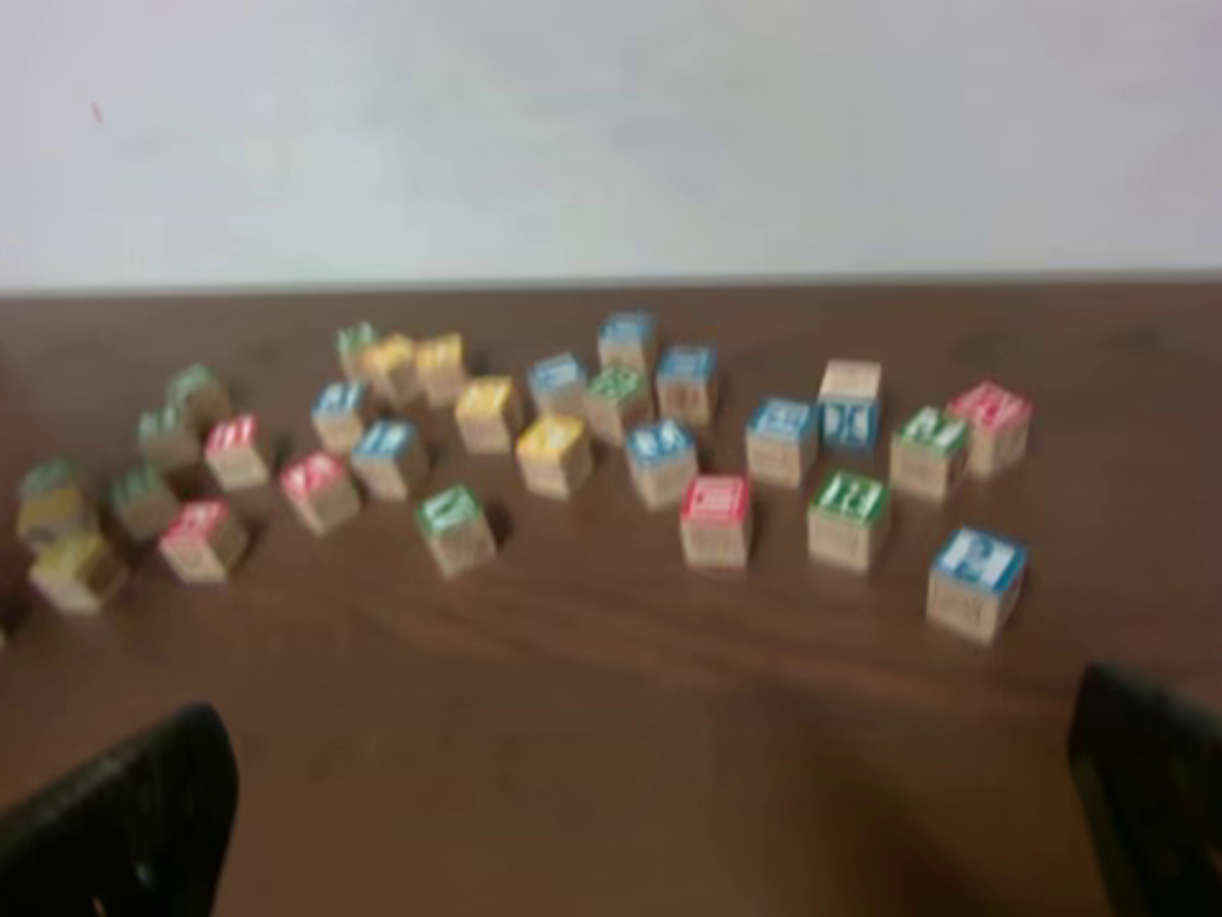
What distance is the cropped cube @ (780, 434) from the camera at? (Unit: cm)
42.4 cm
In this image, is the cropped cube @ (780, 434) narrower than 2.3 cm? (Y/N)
N
